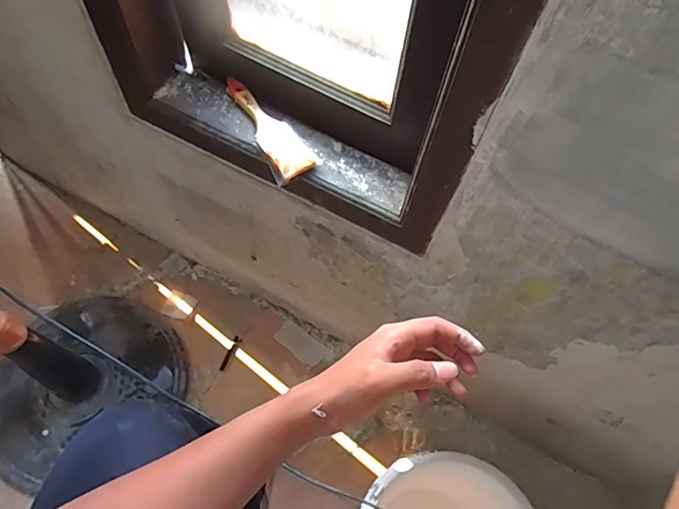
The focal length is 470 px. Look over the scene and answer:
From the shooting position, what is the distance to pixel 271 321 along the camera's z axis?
1038mm

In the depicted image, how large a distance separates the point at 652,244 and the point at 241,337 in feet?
2.62

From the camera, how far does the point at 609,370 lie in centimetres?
61.3

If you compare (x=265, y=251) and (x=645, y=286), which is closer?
(x=645, y=286)

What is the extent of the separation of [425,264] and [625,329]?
0.783 feet

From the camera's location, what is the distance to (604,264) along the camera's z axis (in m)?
0.47

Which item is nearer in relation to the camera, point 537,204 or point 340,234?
point 537,204

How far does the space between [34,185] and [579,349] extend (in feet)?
4.09

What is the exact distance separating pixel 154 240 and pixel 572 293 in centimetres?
91.7

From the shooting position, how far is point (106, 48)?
61.2cm

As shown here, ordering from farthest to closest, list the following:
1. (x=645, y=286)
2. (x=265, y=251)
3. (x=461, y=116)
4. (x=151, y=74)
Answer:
(x=265, y=251), (x=151, y=74), (x=645, y=286), (x=461, y=116)

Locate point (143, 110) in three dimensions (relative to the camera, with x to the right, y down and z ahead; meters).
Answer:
(-0.282, -0.208, 0.680)

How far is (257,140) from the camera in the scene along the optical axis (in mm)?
623

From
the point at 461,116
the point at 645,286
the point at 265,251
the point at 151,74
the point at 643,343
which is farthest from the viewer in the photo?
the point at 265,251

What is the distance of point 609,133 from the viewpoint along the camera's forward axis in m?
0.36

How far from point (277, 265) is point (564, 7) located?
2.063 ft

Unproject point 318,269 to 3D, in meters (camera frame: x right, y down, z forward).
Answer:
(-0.036, 0.026, 0.799)

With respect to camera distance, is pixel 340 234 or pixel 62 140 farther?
pixel 62 140

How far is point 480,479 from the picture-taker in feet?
2.48

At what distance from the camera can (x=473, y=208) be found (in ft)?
1.64

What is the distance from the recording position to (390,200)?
0.61m

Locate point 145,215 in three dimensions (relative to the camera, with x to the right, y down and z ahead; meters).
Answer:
(-0.426, -0.084, 1.029)

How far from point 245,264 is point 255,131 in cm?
39.5
